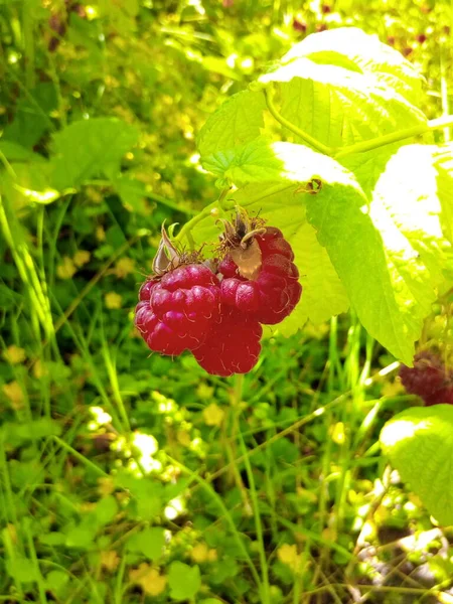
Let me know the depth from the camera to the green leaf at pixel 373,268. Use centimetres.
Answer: 18.4 cm
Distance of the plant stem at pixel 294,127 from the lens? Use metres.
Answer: 0.199 m
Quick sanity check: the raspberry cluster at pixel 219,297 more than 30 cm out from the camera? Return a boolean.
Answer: false
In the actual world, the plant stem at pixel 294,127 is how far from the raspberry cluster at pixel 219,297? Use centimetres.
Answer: 4.2 cm
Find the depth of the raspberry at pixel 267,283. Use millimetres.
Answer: 187 mm
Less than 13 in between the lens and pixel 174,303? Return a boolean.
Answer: true
